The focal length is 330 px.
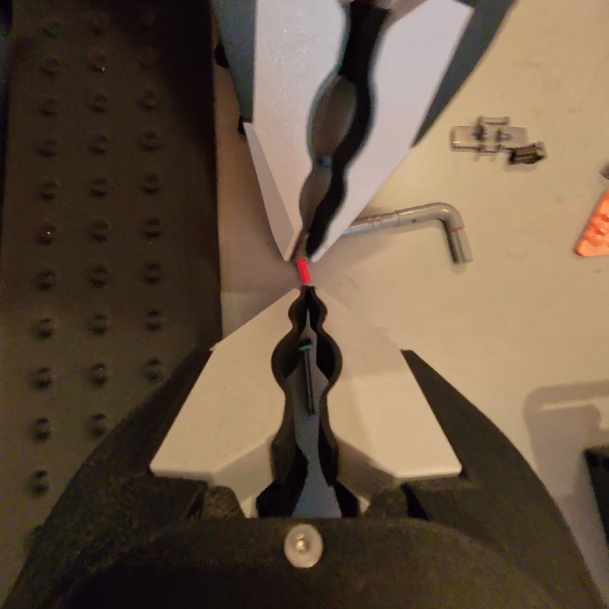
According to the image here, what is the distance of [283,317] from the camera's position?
0.110 m

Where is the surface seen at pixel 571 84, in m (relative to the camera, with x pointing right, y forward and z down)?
(0.145, 0.183, -0.119)

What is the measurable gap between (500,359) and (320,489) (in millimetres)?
107

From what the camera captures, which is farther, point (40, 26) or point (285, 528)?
point (40, 26)

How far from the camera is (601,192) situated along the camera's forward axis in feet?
0.562

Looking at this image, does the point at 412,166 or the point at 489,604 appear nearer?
the point at 489,604

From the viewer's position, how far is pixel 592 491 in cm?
14.4

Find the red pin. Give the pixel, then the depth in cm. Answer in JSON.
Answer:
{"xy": [303, 271], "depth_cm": 16.4}

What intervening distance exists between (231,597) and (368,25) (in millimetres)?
148

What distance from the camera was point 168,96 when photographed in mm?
167

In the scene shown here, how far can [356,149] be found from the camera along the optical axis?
12.4 cm

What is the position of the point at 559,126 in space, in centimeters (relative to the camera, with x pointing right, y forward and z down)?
(13.6, 17.9, -9.4)

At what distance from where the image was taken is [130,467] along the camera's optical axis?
2.46 inches

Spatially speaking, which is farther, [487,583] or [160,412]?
[160,412]

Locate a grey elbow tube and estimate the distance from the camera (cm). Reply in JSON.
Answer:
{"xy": [424, 215], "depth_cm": 16.9}

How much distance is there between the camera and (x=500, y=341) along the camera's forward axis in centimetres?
15.9

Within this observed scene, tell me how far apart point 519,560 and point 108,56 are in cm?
24.1

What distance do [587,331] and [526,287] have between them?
0.035m

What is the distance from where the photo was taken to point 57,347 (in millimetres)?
144
